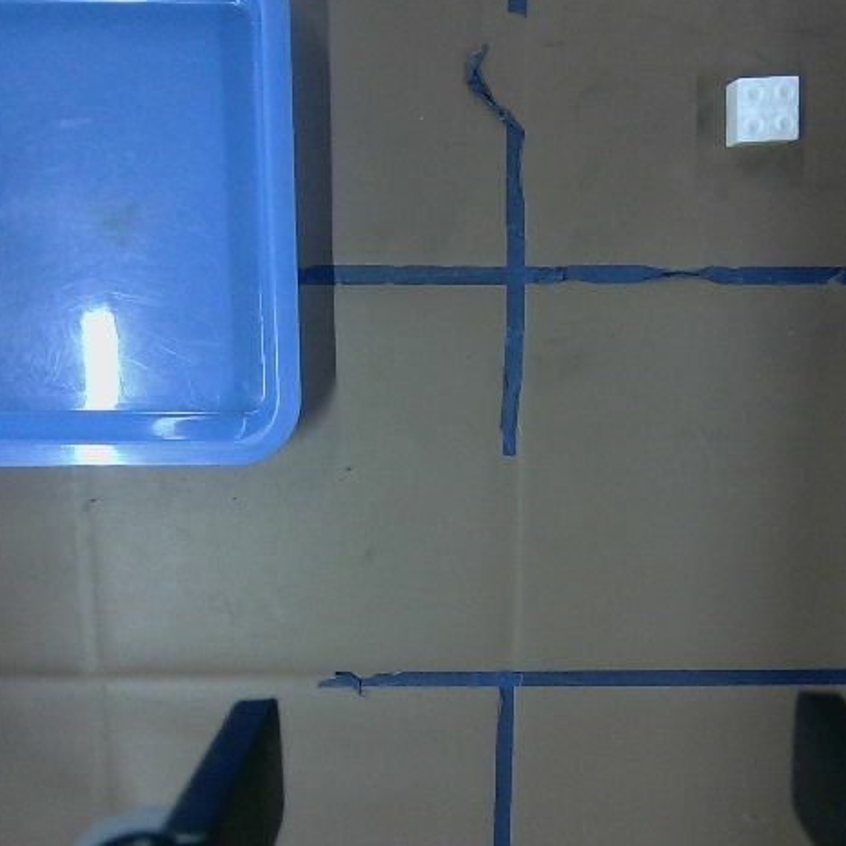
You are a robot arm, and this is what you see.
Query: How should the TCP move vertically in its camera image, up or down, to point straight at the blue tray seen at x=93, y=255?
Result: up
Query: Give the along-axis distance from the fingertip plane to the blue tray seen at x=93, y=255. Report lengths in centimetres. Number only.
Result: 31.1
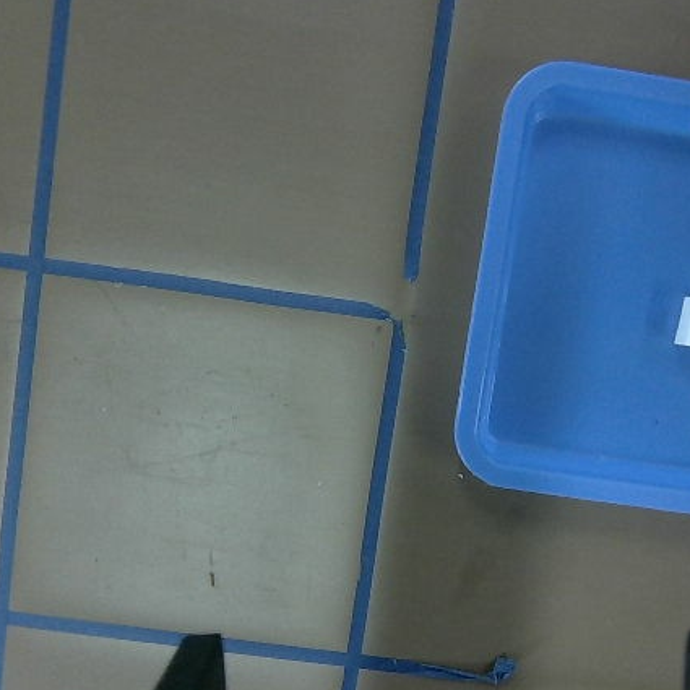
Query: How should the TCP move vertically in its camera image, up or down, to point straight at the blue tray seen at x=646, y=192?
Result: up
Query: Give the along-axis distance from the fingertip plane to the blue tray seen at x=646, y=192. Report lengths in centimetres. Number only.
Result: 35.2
